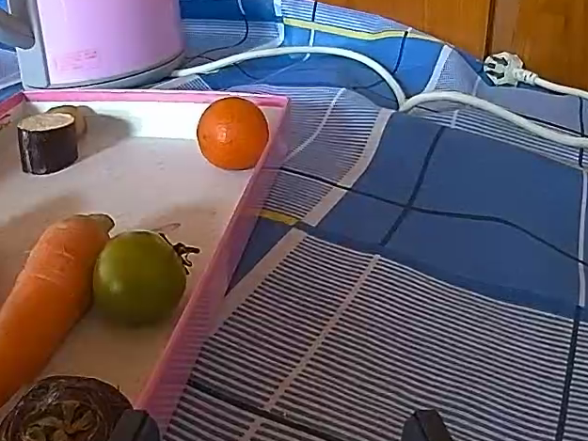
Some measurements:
Which would a tape measure from the camera show a smaller reading for, the carrot or the orange located at x=231, y=126? Answer: The carrot
Suppose a coordinate system puts the carrot at a higher x than the orange located at x=231, y=126. Toward which image side, right or left, does x increase? Answer: Left
Looking at a transparency of this image from the side where it reads correctly, is the carrot to the right or left? Answer: Left
A lid slides in horizontally and hides the orange located at x=231, y=126 only after hiding the dark wrinkled fruit located at x=58, y=427. From which side of the image does it enter: left or right? Answer: Left
Does a leftward nudge carry the dark wrinkled fruit located at x=58, y=427 away from the centre or toward the centre of the image? Answer: Away from the centre
If pixels are streamed from the bottom row upward, does the dark wrinkled fruit located at x=58, y=427 arrive after the carrot? Answer: No
